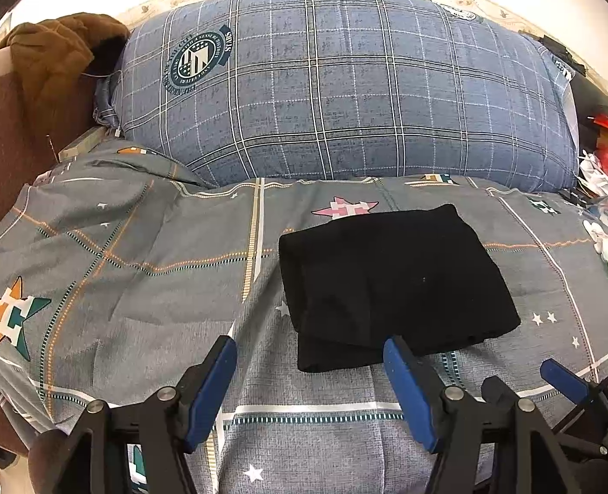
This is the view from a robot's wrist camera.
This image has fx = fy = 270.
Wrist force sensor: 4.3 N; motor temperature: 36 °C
1. quick q: the black pants located at (392, 281) farther from cam than the grey patterned bedspread located at (139, 281)? Return a boolean.
False
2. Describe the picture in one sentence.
Black and blue gripper fingers reach toward a folded black cloth on a grey patterned bedspread, with a blue plaid pillow behind it.
3. How far off is the large blue plaid pillow located at (347, 91) from whoever took this picture?
0.438 m.
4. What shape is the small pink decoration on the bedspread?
A star
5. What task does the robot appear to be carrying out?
It appears to be folding a piece of black clothing.
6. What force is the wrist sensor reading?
4.3 N
